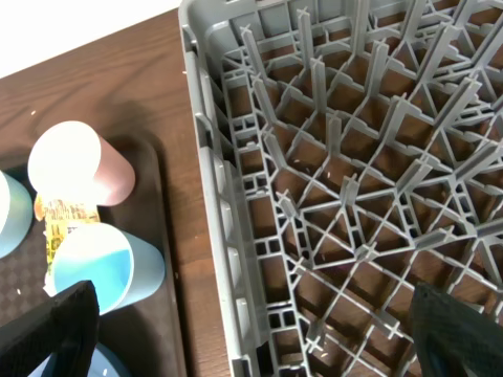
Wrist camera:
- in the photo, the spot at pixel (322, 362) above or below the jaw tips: below
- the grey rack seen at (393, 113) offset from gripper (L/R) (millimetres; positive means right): 108
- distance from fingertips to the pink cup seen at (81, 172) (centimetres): 28.4
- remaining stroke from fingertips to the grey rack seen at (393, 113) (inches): 8.0
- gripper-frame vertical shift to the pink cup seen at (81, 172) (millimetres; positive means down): 49
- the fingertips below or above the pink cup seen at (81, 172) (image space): below
